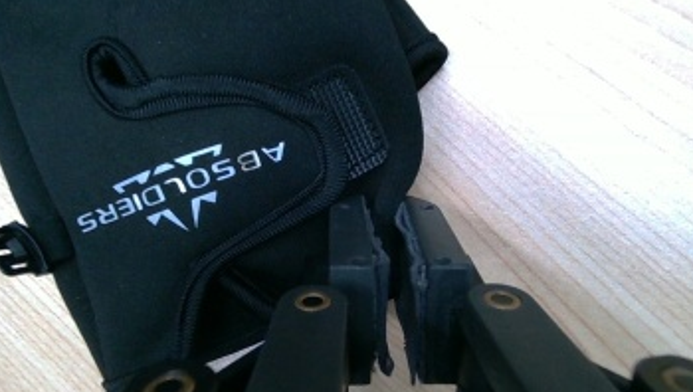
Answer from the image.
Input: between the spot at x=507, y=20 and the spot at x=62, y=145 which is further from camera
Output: spot at x=507, y=20
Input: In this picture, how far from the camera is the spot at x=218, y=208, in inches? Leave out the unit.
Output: 3.5
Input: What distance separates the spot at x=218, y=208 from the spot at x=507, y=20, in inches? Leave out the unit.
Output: 3.5
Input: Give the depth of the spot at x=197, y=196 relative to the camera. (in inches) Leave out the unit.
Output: 3.9
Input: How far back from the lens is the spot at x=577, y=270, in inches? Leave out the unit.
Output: 4.2
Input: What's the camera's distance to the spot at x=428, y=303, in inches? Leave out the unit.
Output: 2.9
